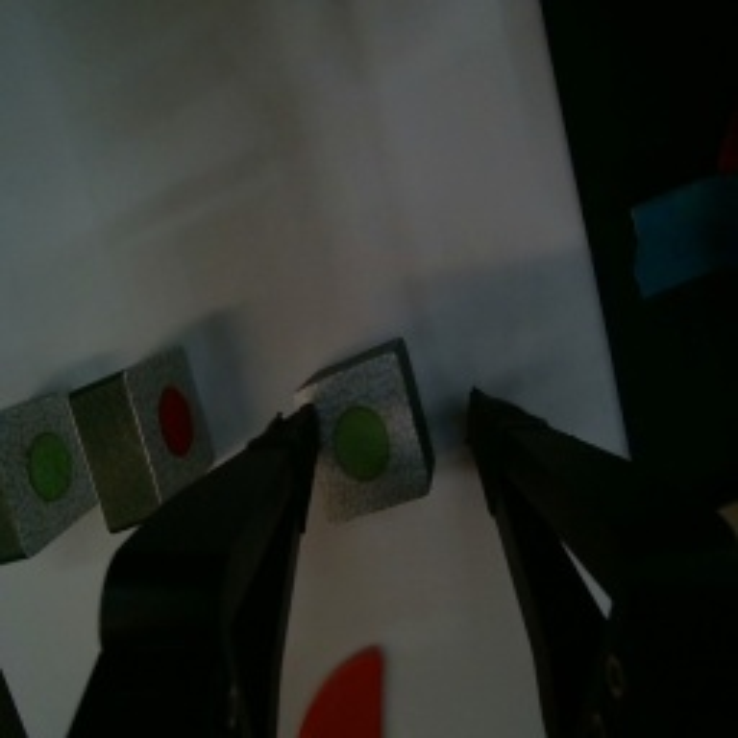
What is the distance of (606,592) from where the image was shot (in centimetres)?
7.7

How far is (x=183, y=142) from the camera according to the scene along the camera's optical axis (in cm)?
15.3

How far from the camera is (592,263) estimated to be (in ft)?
0.486

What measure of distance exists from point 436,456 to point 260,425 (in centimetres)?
6.5

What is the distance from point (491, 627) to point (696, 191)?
13.3 cm

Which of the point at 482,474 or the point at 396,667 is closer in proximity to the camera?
the point at 482,474

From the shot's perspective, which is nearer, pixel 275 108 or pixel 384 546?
pixel 275 108

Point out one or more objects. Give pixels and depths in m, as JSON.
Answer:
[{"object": "white board", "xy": [318, 174], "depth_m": 0.151}]

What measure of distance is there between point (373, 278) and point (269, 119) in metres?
0.052

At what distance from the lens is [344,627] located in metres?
0.176

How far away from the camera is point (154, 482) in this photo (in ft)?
0.452

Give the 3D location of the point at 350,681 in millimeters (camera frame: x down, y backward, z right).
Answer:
(93, -179, -9)

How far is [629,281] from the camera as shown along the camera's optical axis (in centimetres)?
14.8

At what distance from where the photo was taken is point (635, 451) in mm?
157

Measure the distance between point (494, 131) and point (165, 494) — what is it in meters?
0.136

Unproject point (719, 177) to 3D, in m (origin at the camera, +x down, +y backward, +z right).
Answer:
(-0.046, -0.141, 0.110)

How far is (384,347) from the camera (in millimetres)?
147

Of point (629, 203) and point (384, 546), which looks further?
point (384, 546)
